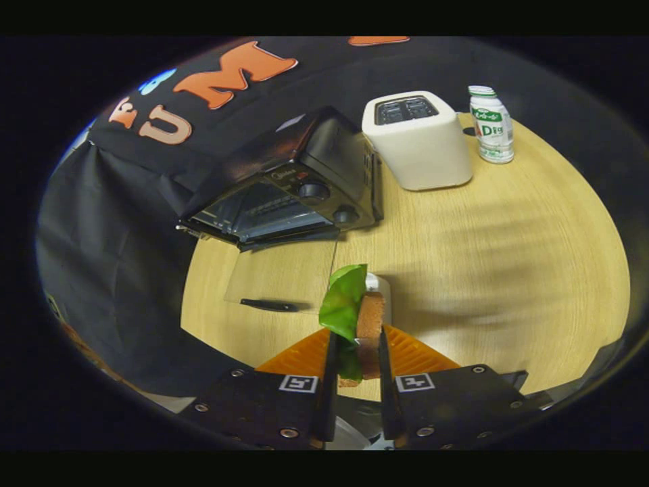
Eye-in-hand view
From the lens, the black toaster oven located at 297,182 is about 0.25 m away.
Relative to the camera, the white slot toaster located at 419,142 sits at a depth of 0.23 m.
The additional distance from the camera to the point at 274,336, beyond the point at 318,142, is 0.13 m.
